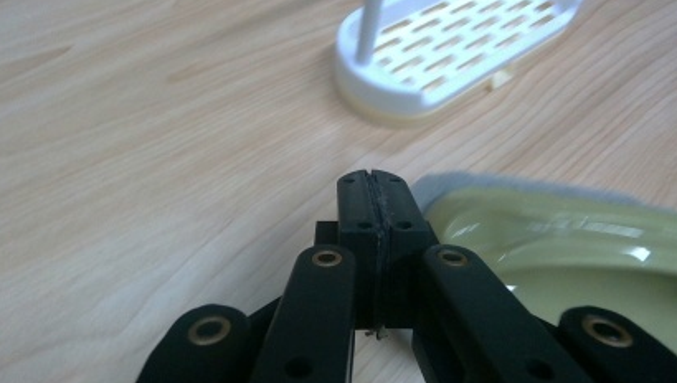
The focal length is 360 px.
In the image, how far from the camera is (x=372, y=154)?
0.589ft

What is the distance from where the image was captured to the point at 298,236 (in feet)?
0.514

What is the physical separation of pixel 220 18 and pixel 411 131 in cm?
13.8

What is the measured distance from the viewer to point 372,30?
6.04 inches

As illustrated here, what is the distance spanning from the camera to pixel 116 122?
178 millimetres

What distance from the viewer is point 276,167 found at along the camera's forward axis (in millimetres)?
173

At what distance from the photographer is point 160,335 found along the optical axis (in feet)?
0.442

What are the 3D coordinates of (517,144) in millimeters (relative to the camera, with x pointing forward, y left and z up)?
(188, -94, 25)

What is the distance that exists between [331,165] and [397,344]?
0.277 ft

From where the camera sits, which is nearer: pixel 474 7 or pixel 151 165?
pixel 151 165

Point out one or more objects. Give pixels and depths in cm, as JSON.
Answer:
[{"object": "dish", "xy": [563, 240], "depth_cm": 14.6}]

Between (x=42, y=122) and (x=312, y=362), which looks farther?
(x=42, y=122)

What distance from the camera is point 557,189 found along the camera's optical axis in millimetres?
177

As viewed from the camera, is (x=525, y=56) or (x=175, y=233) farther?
(x=525, y=56)

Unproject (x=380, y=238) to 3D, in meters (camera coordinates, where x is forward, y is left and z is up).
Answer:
(0.083, -0.010, -0.011)

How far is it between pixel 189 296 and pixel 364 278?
9.1 centimetres

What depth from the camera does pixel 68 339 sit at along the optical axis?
132mm

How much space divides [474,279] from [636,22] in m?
0.284
